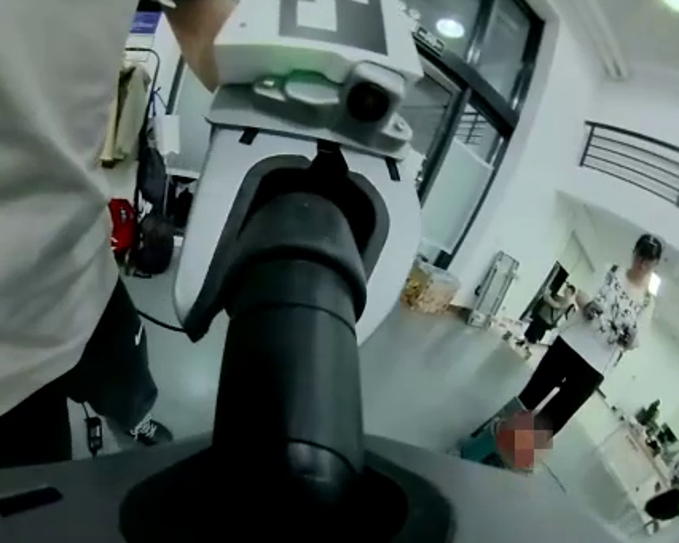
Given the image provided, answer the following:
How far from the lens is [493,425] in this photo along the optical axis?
0.99 metres

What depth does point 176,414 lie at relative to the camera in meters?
0.73

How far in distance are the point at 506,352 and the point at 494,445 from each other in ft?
9.23

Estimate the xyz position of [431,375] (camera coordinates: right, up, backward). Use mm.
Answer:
(756, -798, -1813)

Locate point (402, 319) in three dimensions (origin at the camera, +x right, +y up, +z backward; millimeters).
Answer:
(682, -496, -2576)

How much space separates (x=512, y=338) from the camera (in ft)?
12.64

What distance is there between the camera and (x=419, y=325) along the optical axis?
2.62m

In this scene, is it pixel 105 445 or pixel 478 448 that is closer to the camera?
pixel 105 445

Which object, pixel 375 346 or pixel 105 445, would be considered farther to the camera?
pixel 375 346

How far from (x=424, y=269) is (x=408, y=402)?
1767mm

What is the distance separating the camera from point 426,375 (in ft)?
5.88

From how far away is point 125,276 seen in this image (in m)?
1.33

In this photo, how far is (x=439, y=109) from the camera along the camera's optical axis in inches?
94.45

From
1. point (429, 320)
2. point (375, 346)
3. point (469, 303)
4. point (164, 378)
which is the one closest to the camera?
point (164, 378)

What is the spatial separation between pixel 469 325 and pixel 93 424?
13.358 ft

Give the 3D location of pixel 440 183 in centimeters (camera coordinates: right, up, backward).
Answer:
(122.6, 106.1, -288.8)

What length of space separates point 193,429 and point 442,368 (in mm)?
1952

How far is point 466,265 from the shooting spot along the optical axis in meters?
3.20

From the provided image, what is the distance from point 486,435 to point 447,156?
2793 mm

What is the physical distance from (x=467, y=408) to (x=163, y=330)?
216.0 centimetres

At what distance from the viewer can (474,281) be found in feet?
11.11

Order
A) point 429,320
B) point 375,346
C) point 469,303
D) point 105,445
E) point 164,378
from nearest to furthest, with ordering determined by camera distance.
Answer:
point 105,445 < point 164,378 < point 375,346 < point 429,320 < point 469,303
